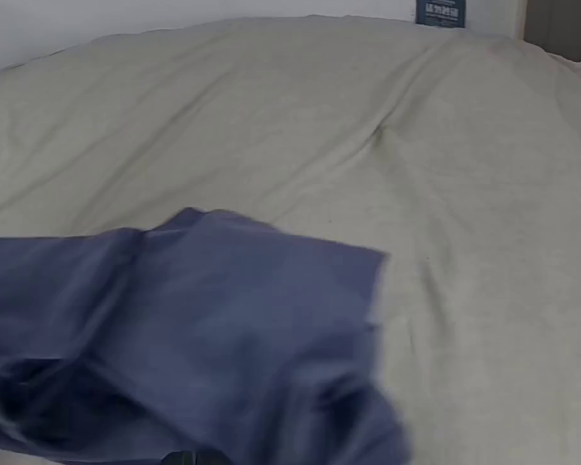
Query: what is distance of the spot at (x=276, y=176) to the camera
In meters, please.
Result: Its depth is about 0.325 meters.
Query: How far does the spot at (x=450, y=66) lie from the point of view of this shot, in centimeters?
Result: 57.2 centimeters or so.
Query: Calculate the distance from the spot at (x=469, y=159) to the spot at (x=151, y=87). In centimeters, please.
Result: Roughly 44.1 centimeters in a straight line.
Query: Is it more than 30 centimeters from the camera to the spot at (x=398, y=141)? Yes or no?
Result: yes
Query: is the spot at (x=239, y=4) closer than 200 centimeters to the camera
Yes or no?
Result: yes
